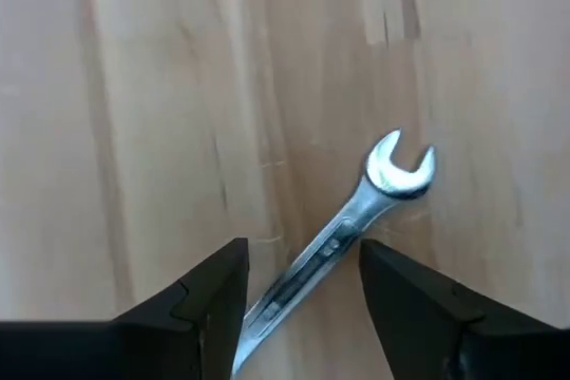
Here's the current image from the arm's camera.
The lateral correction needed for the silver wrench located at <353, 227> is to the right.
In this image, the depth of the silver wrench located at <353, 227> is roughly 0.111 meters.
